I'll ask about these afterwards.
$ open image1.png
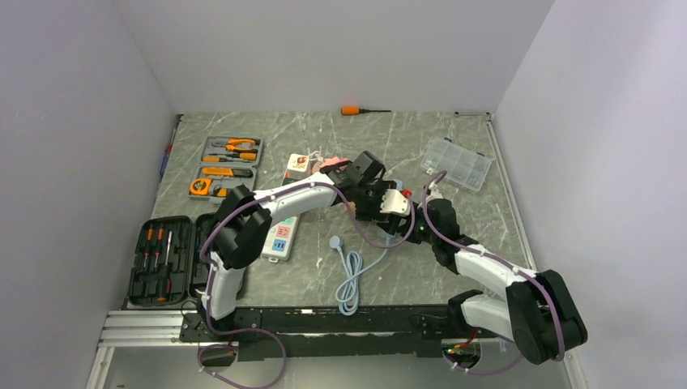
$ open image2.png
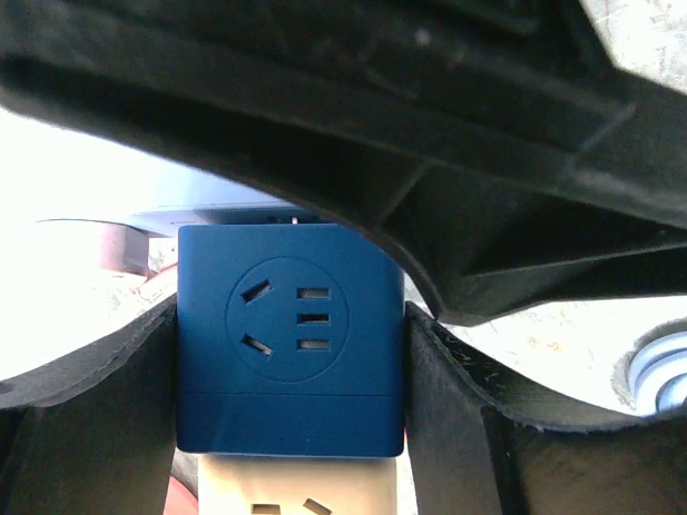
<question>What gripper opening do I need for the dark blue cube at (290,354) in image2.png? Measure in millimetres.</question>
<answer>Approximately 56 millimeters.</answer>
